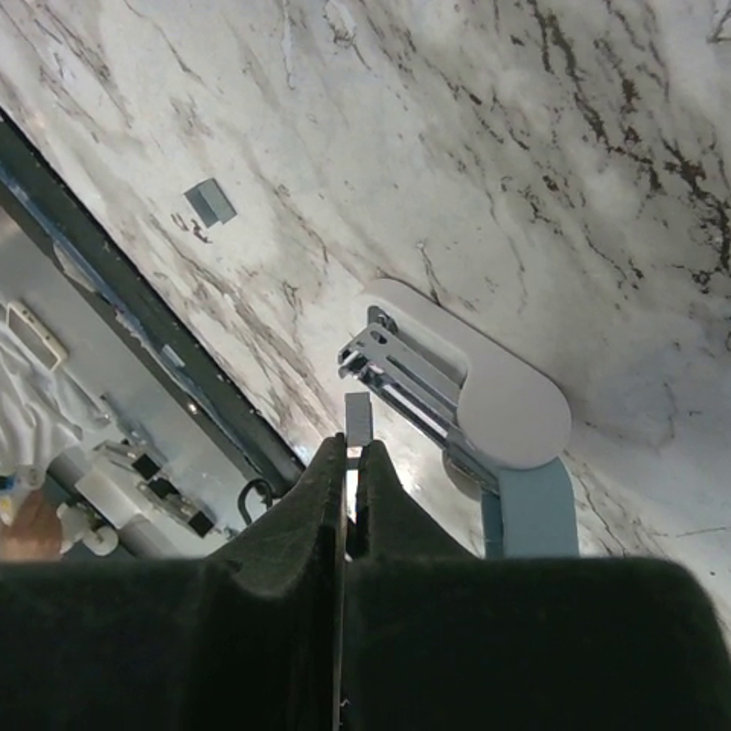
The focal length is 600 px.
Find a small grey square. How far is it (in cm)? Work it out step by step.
Location: (215, 209)
Opposite edges: (198, 185), (223, 223)
Apparent size = √((223 - 198)² + (223 - 185)²) = 45 px
Real size ≈ 1.4 cm
Depth = focal length × real size / apparent size = 600 × 1.4 / 45 = 18.7 cm
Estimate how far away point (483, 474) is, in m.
0.145
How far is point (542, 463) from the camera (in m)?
0.129
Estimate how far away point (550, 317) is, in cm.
12.7
